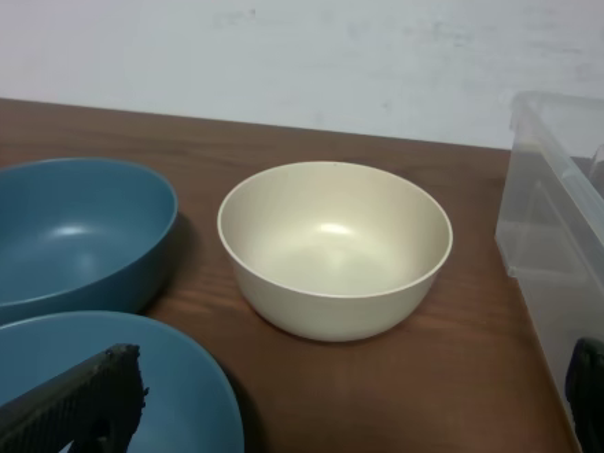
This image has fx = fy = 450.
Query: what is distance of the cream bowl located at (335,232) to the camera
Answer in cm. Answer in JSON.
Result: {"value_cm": 39.0}
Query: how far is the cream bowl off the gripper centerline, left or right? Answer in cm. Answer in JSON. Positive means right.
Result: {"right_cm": -0.9}
